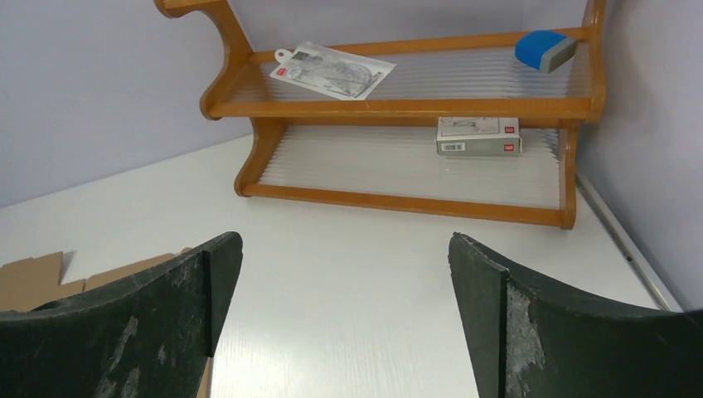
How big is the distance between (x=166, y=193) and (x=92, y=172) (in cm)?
21.4

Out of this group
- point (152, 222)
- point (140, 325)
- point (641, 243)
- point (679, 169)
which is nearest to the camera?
point (140, 325)

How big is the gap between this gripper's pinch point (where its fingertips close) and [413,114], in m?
0.299

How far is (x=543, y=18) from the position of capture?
0.484 m

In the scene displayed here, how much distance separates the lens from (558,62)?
1.276ft

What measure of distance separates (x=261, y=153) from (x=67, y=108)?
1.138ft

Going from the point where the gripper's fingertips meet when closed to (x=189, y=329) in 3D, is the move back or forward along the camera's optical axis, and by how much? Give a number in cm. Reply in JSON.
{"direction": "back", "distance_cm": 4.3}

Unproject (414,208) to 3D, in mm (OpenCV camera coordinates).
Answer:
(79, 16, 500)

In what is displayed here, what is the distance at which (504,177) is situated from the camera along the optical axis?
0.507 metres

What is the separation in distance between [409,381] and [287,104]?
0.364m

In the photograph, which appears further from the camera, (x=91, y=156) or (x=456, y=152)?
(x=91, y=156)

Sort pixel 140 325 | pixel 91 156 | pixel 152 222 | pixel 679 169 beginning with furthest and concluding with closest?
pixel 91 156, pixel 152 222, pixel 679 169, pixel 140 325

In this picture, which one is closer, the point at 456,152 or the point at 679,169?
the point at 679,169

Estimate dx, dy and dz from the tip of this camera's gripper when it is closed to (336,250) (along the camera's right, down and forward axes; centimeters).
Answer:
(-2.5, 5.6, 35.3)

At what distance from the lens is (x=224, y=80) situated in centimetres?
53.5

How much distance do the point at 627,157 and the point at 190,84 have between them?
0.652m

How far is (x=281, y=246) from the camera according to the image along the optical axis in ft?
1.732

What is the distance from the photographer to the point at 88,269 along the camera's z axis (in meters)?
0.594

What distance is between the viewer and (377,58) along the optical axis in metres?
0.489

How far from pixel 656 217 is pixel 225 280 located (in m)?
0.461

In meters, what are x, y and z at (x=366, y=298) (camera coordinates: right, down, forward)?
(0.010, 0.126, 0.450)

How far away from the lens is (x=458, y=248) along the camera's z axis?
5.20 inches

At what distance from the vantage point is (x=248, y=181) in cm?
60.3

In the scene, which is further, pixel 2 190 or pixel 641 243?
pixel 2 190

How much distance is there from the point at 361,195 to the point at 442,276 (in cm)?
16.9

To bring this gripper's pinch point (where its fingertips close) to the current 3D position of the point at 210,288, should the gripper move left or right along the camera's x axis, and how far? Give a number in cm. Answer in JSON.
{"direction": "left", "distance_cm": 4.4}

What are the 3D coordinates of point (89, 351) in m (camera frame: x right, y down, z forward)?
(-0.050, 0.029, 0.066)
